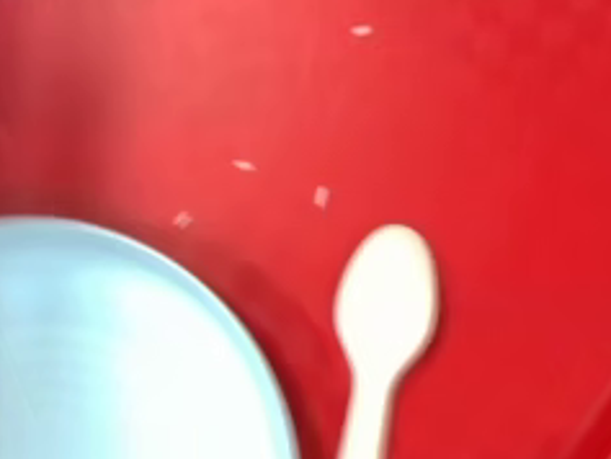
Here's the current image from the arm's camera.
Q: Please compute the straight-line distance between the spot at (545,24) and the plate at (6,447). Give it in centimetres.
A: 24.6 centimetres
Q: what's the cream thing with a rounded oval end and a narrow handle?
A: It's a spoon.
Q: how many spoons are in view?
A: Just one
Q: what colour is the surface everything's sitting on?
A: The surface is red.
